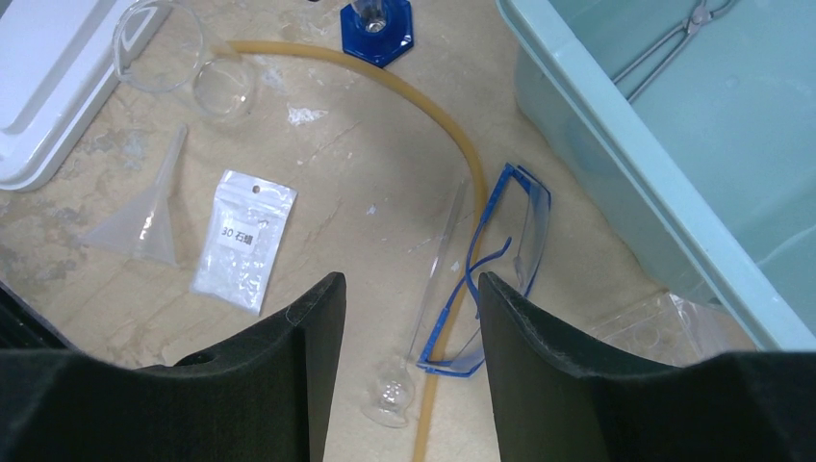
| the plastic packet near x=253, y=202 maximum length | 0.092 m. |
| range to the teal bin | 0.276 m. |
| the plastic packet near x=253, y=202_width | 0.055 m. |
| the plastic packet near x=253, y=202 observed depth | 0.306 m. |
